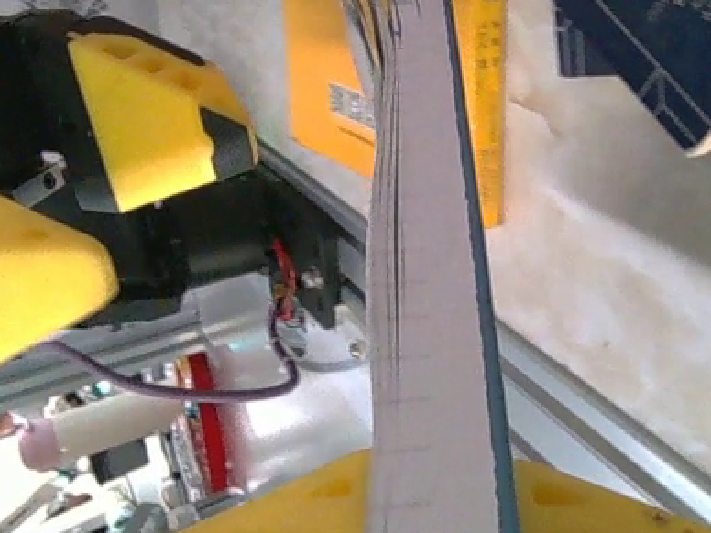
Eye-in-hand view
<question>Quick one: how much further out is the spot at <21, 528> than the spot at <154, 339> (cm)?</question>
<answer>56.9 cm</answer>
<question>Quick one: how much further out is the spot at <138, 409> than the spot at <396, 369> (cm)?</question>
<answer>103.3 cm</answer>
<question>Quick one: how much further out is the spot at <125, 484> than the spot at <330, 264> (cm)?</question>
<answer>95.5 cm</answer>
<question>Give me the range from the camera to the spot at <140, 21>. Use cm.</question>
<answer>70.1 cm</answer>
